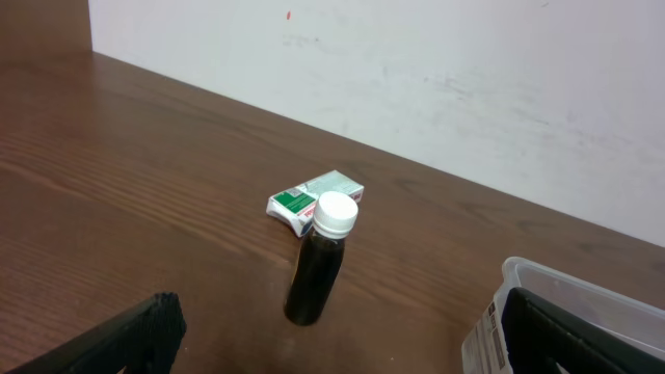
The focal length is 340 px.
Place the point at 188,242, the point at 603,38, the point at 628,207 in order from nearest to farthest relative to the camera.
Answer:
the point at 188,242, the point at 603,38, the point at 628,207

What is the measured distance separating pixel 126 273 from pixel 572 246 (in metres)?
0.592

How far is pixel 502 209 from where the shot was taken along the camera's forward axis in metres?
0.560

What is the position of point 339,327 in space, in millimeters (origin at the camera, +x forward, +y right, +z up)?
(285, 3, -119)

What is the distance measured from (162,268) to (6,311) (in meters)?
0.096

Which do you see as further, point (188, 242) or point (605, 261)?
point (605, 261)

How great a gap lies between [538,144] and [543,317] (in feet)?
1.907

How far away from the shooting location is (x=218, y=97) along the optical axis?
0.615 metres

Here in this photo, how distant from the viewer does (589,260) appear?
50.1 cm

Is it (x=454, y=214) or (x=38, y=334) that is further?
(x=454, y=214)

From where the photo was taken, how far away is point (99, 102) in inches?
19.06

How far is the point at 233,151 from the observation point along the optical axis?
47.6 centimetres

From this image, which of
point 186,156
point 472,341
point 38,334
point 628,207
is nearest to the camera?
point 38,334

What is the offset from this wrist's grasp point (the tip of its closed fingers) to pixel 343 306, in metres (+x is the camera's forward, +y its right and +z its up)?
(0.210, 0.008, -0.074)

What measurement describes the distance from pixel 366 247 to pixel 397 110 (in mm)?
290

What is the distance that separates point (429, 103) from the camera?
0.564 metres

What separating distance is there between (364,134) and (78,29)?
544 millimetres

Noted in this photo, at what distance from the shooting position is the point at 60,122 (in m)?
0.420

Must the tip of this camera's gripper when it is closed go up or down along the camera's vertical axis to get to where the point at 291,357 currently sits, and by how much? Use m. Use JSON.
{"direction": "down", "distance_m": 0.094}

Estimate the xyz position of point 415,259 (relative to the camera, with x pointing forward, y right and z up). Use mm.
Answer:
(389, 92, -82)

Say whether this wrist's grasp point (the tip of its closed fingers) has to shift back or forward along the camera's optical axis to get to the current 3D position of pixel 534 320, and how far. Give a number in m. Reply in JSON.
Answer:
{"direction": "back", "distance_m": 0.021}

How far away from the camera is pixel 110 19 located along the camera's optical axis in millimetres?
599

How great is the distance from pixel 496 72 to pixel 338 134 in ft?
0.909

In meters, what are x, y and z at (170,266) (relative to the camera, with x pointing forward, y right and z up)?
(0.289, -0.141, -0.068)

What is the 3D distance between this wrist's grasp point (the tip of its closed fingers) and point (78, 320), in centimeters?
23.0

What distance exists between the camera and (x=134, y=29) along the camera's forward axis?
0.599m

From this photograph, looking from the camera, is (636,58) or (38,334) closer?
(38,334)
